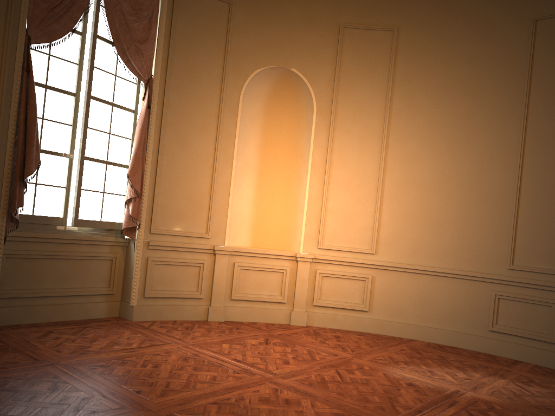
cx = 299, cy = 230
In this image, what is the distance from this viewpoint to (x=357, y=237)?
19.6 ft

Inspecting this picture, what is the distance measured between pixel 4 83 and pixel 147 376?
277 cm

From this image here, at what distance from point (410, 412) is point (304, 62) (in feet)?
14.2

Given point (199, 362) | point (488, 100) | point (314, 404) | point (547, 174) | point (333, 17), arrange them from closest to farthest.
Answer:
point (314, 404)
point (199, 362)
point (547, 174)
point (488, 100)
point (333, 17)

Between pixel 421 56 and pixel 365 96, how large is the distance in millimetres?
825

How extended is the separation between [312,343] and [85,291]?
2.45 metres

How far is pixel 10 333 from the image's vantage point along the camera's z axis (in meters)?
4.22

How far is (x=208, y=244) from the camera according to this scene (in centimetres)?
566

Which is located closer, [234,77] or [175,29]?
[175,29]

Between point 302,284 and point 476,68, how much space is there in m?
3.29

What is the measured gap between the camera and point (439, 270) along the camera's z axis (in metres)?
5.66

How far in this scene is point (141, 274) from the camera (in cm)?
527

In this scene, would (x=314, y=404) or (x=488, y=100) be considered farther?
(x=488, y=100)

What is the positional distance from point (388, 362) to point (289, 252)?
1.99 metres

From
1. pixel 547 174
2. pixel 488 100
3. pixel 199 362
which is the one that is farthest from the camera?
pixel 488 100

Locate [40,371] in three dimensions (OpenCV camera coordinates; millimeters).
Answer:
(-1799, 982, 3342)

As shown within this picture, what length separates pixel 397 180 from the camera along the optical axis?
590 centimetres

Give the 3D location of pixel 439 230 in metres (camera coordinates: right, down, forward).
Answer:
(1.67, 0.00, 5.72)

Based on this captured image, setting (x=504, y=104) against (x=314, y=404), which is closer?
(x=314, y=404)

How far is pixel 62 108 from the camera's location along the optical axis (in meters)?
4.77

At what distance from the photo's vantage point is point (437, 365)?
181 inches

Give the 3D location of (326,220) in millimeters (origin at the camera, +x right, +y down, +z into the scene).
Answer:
(327, -118, 5978)

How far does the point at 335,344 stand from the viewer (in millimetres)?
5067
